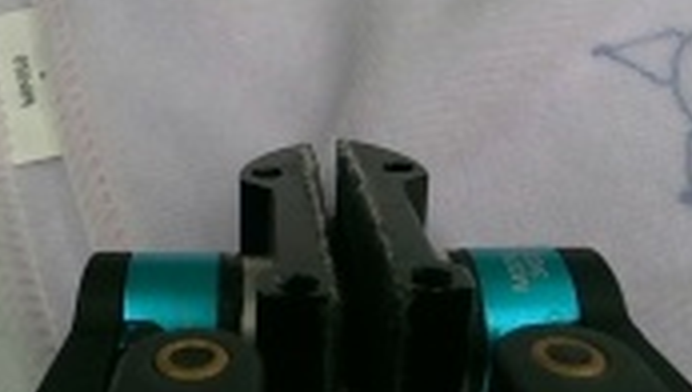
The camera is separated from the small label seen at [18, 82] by 131 millimeters.
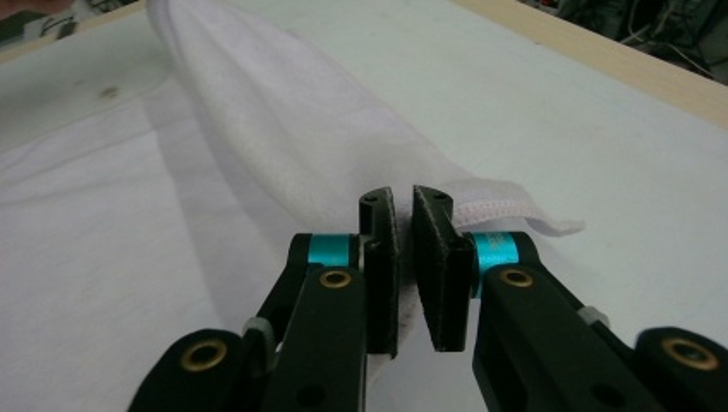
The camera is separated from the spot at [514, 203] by 161 millimeters.
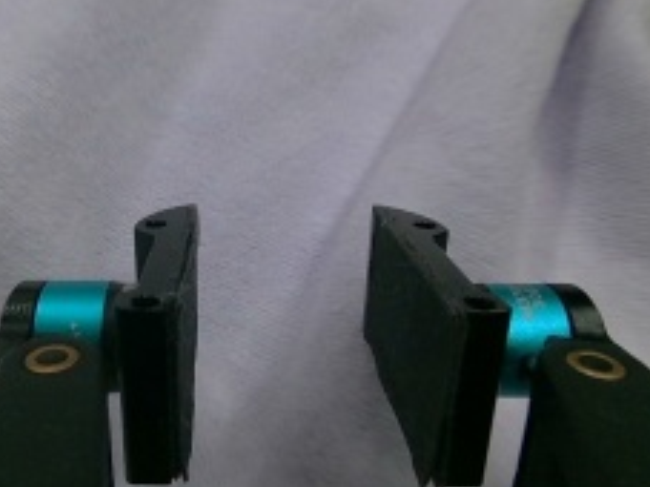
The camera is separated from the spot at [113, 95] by 150 millimeters.
